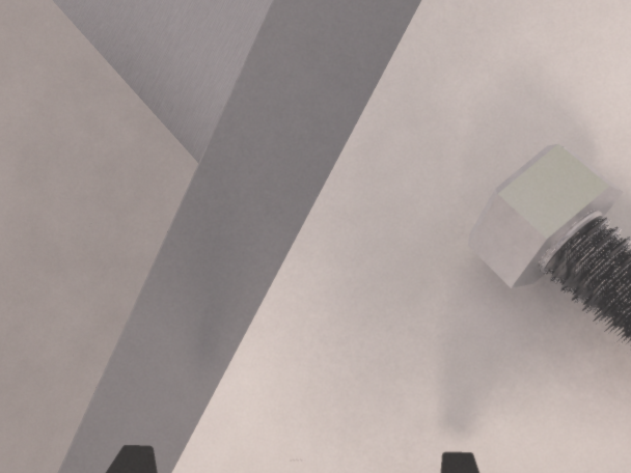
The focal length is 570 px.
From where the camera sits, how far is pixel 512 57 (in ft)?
0.562

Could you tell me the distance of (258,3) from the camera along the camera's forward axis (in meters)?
1.276

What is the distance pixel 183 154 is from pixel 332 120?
460 mm

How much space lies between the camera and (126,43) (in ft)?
4.367

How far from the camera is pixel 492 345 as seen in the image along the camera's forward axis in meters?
0.141

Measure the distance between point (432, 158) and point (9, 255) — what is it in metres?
0.386

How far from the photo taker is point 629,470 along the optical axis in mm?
123

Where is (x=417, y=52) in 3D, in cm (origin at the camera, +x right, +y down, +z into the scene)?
(3.3, -5.9, 18.1)

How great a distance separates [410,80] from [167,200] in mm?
467

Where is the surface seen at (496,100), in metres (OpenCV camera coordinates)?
(0.054, -0.041, 0.167)

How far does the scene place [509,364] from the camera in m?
0.138

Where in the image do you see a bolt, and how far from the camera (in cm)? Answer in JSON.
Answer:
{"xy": [600, 266], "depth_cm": 12.0}

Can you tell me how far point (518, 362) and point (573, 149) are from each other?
62mm

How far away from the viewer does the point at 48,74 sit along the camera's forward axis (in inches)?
17.34

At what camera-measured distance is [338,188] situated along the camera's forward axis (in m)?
0.169
